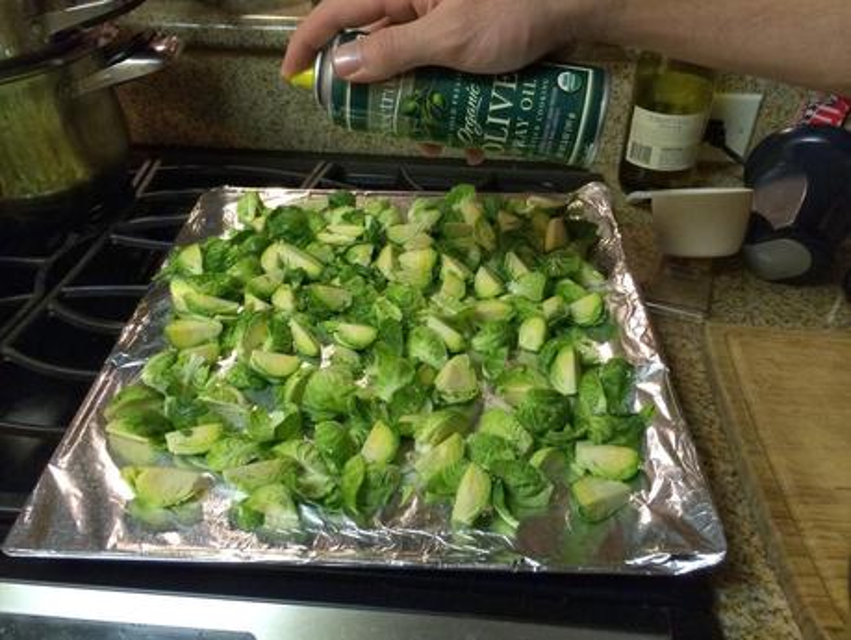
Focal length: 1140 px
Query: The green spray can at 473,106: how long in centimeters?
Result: About 18.5cm.
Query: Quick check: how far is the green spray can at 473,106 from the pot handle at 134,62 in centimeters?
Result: About 26.7cm.
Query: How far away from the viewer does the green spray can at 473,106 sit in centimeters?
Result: About 66.9cm.
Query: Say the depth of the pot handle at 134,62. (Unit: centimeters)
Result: About 79.2cm.
